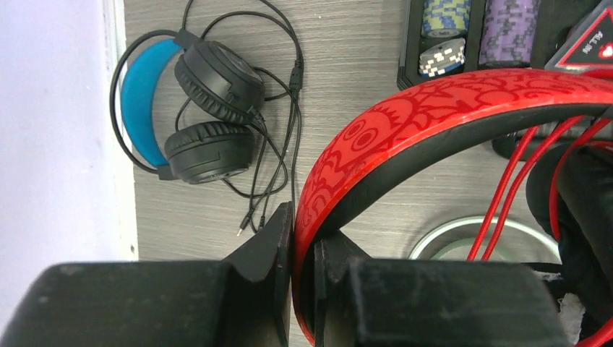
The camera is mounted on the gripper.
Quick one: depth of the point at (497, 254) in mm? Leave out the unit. 342
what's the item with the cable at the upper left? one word Headphones
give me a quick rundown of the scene Looking down at a light grey wood-look surface with audio gear and a dark tray of stacked chips on it. A shiny red band with a swirly pattern and some red wires fill much of the right side, close to the camera. Dark gripper parts show along the bottom edge, and a bright white strip runs down the left.
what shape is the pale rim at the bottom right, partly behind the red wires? It's curved, like part of a circle.
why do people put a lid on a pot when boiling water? The lid traps heat and steam, so the water boils faster.
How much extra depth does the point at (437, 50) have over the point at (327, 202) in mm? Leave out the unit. 189
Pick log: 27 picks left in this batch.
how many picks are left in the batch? There are 27 picks left in the batch.
